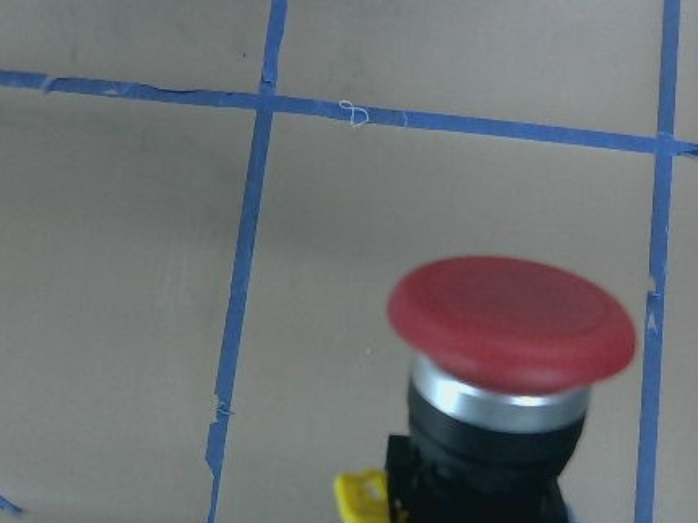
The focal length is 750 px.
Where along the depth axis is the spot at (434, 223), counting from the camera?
Maybe 0.440m.
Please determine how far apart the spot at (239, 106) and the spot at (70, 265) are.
Around 0.136m, point to point.
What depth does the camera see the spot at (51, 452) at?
0.425m from the camera.
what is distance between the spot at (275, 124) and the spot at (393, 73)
About 0.078m apart.
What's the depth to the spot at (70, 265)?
Around 0.448m.
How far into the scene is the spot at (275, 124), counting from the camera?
Around 0.459m.
